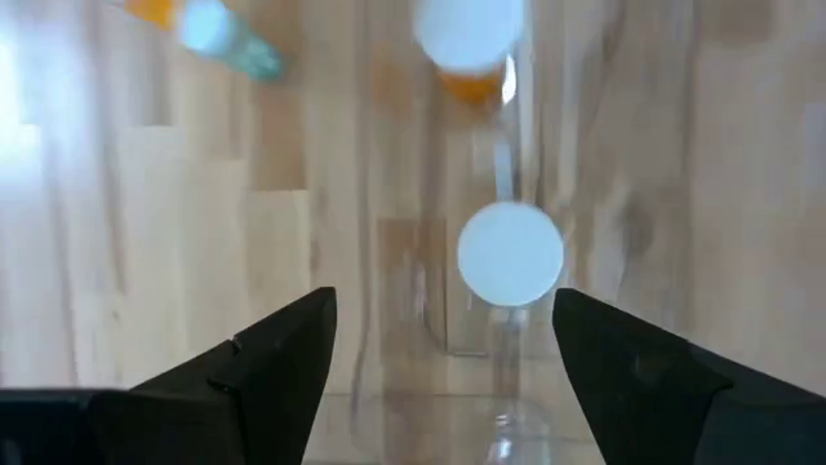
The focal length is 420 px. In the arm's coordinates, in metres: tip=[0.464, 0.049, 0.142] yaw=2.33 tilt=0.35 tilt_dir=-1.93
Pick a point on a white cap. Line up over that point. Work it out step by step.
White cap: pixel (511, 249)
Going straight down, the gripper lands at: (466, 275)
Gap right in the image ≈ 0.019 m
Gap up in the image ≈ 0.011 m
Image right, in the arm's axes = (cos(yaw), sin(yaw)) = (cos(2.33), sin(2.33)) = (-0.688, 0.725)
Image up, in the arm's axes = (-sin(yaw), cos(yaw)) = (-0.725, -0.688)
Move = gap right × image right + gap up × image up = 0.019 × (-0.688, 0.725) + 0.011 × (-0.725, -0.688) = (-0.021, 0.006) m
Goal = tip + move = (0.464, 0.049) + (-0.021, 0.006) = (0.443, 0.055) m
Length of the move = √((-0.021)² + 0.006²) = 0.022 m
Lined up already (within 0.02 m)? 0.022 ≥ 0.02, so no
